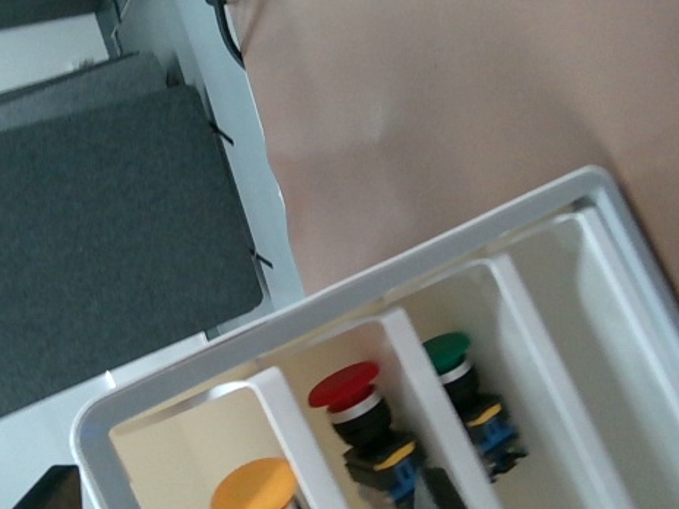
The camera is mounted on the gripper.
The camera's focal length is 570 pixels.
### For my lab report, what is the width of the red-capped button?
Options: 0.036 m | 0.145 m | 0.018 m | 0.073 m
0.018 m

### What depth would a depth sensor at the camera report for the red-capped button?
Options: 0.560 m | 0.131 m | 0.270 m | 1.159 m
0.270 m

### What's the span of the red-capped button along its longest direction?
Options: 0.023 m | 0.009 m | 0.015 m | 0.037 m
0.037 m

